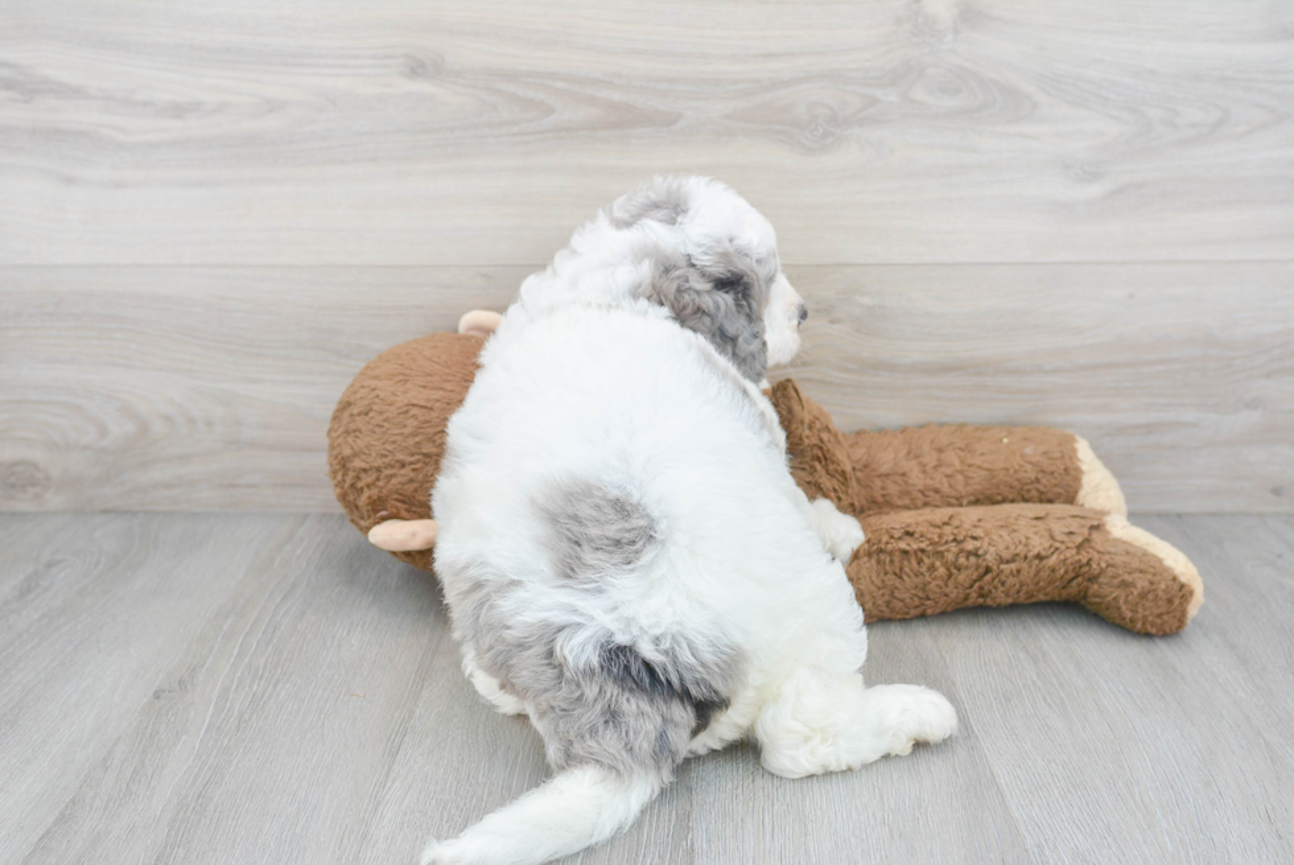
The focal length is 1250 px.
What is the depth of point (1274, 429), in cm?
74.6
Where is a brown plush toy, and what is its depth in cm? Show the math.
Pixel: (877, 477)
Edges: (336, 417), (1194, 569)
Apparent size = √((1194 - 336)² + (569 - 417)²) = 871 px
Physical size ≈ 46.0 cm
Distance = focal length · physical size / apparent size = 1250 · 46.0 / 871 = 66.0 cm
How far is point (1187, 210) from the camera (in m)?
0.698
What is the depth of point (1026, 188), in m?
0.696
